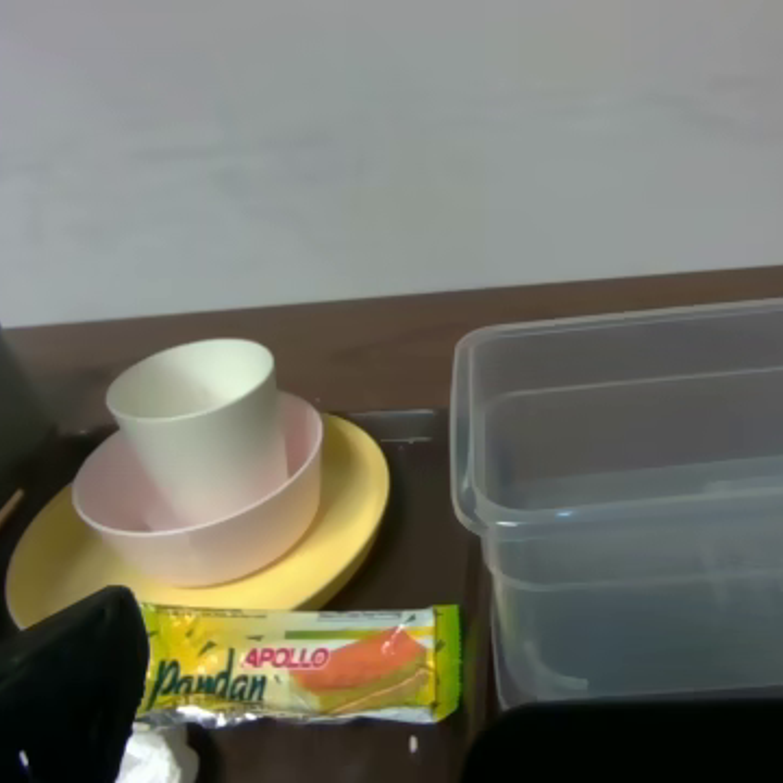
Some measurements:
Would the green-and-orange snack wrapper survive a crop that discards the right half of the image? Yes
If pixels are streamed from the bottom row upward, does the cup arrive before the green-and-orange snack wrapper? No
